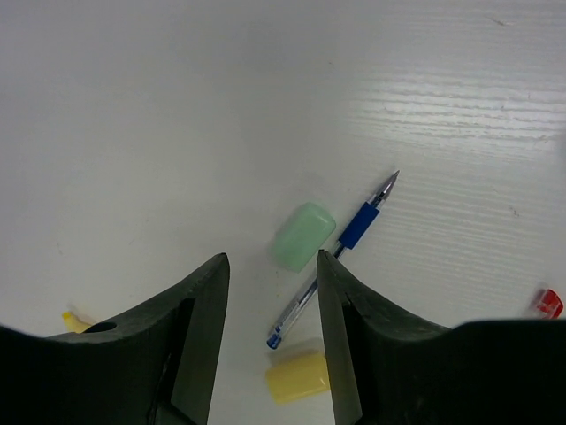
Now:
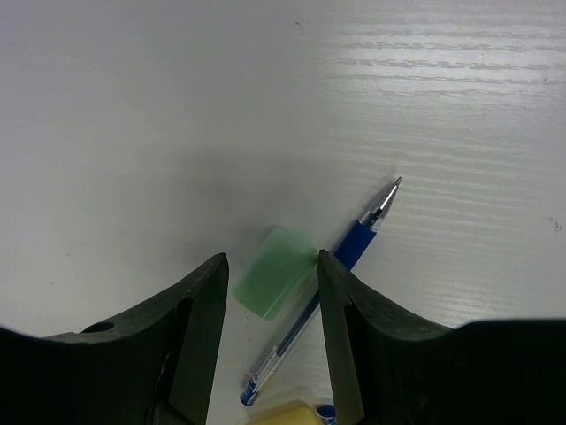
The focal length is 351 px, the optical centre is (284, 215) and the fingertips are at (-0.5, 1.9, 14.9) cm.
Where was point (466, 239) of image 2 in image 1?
[447, 221]
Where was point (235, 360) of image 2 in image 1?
[265, 312]
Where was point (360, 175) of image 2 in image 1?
[369, 168]
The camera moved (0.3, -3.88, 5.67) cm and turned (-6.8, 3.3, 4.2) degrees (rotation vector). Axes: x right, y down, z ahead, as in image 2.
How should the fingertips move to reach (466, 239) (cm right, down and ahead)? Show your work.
Match in image 1: (447, 221)
Lens distortion: small
Corrected for the turn = (447, 221) rotated by (6.8, -3.3, -4.2) degrees = (423, 169)
Disparity in y = 169 - 239 = -70 px
Pixels from centre = 169 - 215 = -46 px
Depth = (focal length * move down - pixels from centre * move ahead) / disparity = (351 * (-3.88) - (-46) * 5.67) / (-70) = (-1361.88 - (-260.82)) / (-70) = -1101.06 / (-70) = 15.7 cm
Right of the camera = (x - centre x) * depth / focal length = (466 - 284) * 15.7 / 351 = 8.1 cm
Down from the camera = (y - centre y) * depth / focal length = (239 - 215) * 15.7 / 351 = 1.1 cm
From the fingertips = (right, down, depth) - fingertips = (8.1, 1.1, 15.7) - (-0.5, 1.9, 14.9) = (8.6, -0.8, 0.8) cm
Would closing now pinch that exact spot? no
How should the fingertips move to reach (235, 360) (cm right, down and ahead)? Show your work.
Match in image 1: (265, 312)
Lens distortion: small
Corrected for the turn = (265, 312) rotated by (6.8, -3.3, -4.2) degrees = (251, 271)
Disparity in y = 271 - 360 = -89 px
Pixels from centre = 271 - 215 = 56 px
Depth = (focal length * move down - pixels from centre * move ahead) / disparity = (351 * (-3.88) - 56 * 5.67) / (-89) = (-1361.88 - 317.52) / (-89) = -1679.4 / (-89) = 18.9 cm
Right of the camera = (x - centre x) * depth / focal length = (235 - 284) * 18.9 / 351 = -2.6 cm
Down from the camera = (y - centre y) * depth / focal length = (360 - 215) * 18.9 / 351 = 7.8 cm
From the fingertips = (right, down, depth) - fingertips = (-2.6, 7.8, 18.9) - (-0.5, 1.9, 14.9) = (-2.1, 5.9, 4.0) cm
Would closing now pinch that exact spot? no
